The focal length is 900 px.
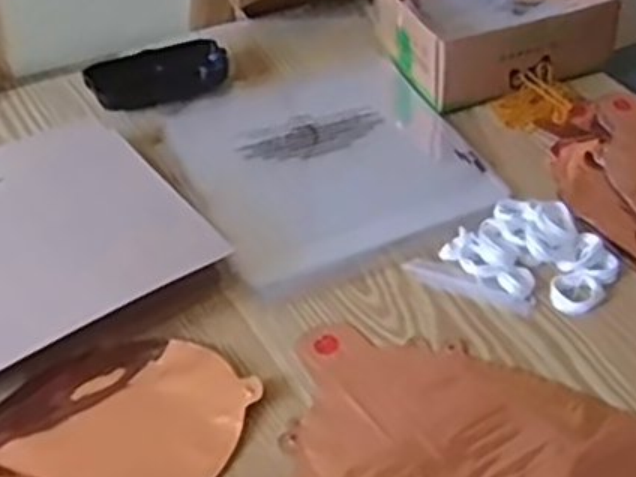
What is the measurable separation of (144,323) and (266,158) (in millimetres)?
171

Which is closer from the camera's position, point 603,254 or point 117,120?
point 603,254

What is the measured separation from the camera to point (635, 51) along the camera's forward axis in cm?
82.8

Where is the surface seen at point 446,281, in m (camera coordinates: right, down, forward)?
(0.088, 0.029, 0.611)

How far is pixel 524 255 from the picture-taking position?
2.020 ft

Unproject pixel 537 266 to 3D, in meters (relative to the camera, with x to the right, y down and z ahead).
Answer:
(0.154, 0.020, 0.618)

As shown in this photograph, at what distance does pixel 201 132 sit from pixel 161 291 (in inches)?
6.61

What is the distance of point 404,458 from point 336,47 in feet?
1.429

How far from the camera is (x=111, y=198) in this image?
635mm

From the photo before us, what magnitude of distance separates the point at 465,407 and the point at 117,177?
286 millimetres

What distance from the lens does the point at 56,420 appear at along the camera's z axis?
1.789 feet

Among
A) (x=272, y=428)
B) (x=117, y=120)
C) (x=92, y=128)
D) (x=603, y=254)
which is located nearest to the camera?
(x=272, y=428)

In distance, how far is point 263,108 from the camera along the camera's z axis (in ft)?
2.465

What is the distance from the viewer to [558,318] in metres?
0.588

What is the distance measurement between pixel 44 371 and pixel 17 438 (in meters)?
0.056

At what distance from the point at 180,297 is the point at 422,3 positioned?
1.226 feet

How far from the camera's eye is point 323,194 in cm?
69.2

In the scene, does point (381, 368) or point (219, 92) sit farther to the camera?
point (219, 92)

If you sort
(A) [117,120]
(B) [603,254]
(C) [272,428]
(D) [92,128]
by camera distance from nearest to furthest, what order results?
(C) [272,428] → (B) [603,254] → (D) [92,128] → (A) [117,120]

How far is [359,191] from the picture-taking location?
2.273 feet

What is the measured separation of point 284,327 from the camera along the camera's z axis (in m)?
0.594

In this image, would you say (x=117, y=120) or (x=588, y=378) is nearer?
(x=588, y=378)

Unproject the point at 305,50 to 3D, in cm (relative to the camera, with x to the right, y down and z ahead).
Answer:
(-1.0, -17.2, 82.7)
